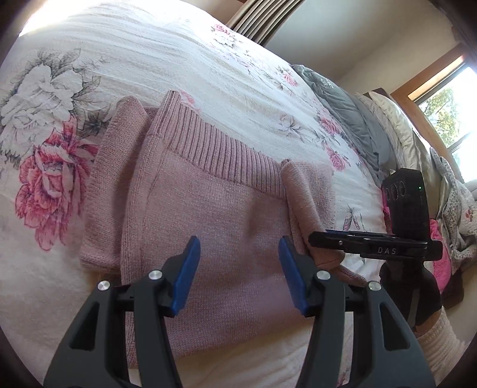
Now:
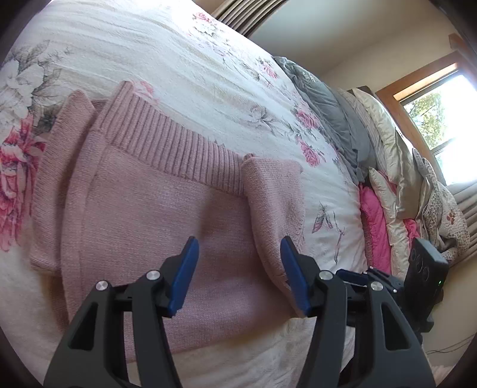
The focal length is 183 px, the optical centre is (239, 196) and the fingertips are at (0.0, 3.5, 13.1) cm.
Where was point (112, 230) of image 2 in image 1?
[171, 228]
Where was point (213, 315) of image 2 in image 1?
[260, 309]
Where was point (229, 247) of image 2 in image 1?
[274, 245]
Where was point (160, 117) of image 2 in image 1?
[206, 125]
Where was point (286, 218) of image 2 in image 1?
[321, 218]
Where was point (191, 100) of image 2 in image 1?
[228, 110]
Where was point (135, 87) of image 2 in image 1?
[181, 97]
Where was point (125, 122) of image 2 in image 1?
[177, 128]
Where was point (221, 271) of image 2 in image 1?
[267, 268]
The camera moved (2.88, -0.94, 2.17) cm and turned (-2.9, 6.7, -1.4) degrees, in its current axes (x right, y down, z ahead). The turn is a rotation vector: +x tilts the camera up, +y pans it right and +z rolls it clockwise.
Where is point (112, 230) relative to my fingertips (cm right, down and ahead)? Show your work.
Same point in image 1: (171, 228)
Lens distortion: too large to triangulate
Estimated depth ~ 13.0 cm
Right of the camera ~ -11.1 cm
Down from the camera ~ 3.0 cm
From the fingertips = (right, down, depth) - fingertips = (-11.1, 3.0, 13.0) - (0.0, 3.5, 13.1) = (-11.1, -0.5, -0.1) cm
Between the fingers? no
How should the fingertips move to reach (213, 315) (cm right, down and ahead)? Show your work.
Same point in image 1: (260, 309)
Lens distortion: too large to triangulate
Estimated depth ~ 17.6 cm
Right of the camera ~ -3.0 cm
Down from the camera ~ 13.7 cm
From the fingertips = (right, down, depth) - fingertips = (-3.0, 13.7, 17.6) - (0.0, 3.5, 13.1) = (-3.0, 10.2, 4.5) cm
Between the fingers? no
